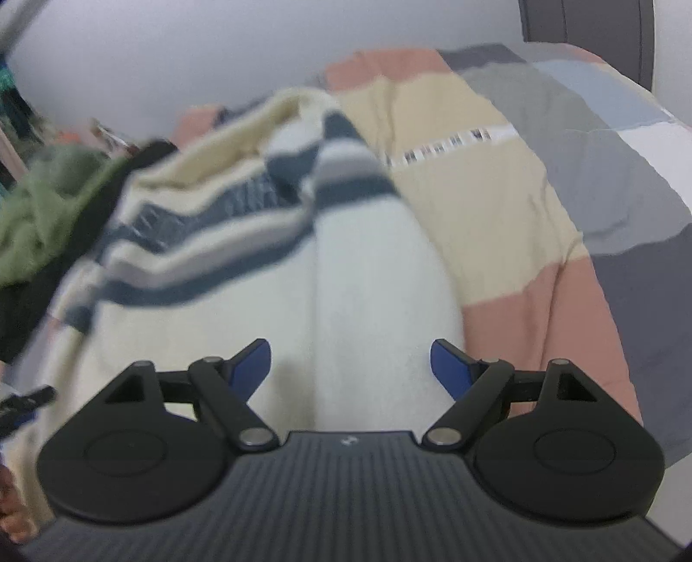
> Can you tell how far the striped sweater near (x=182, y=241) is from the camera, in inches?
12.9 in
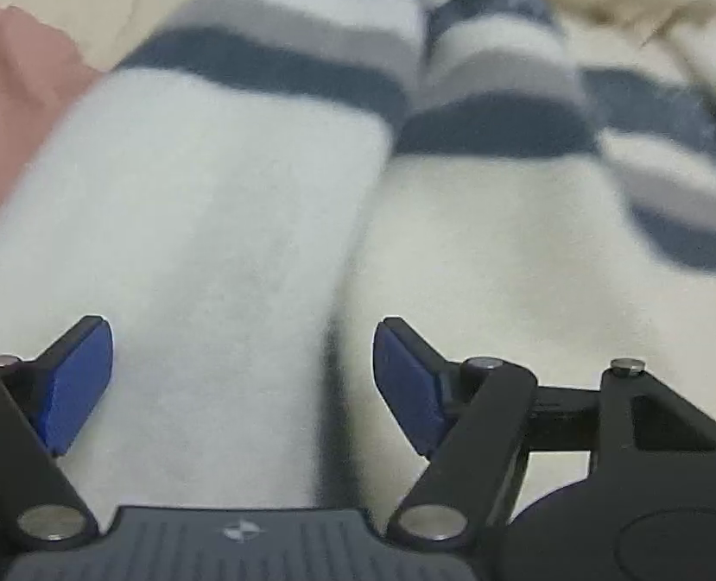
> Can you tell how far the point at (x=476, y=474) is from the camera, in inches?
3.0 in
